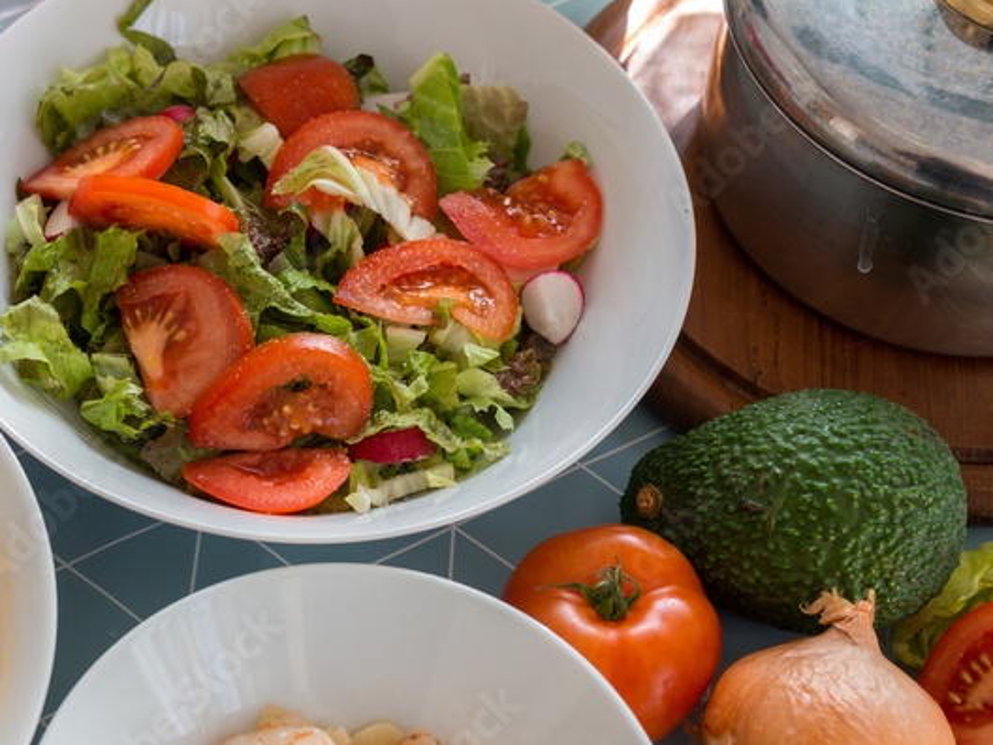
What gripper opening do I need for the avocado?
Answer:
0.076 m
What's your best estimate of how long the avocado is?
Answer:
0.108 m
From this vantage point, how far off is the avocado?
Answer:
0.556 m
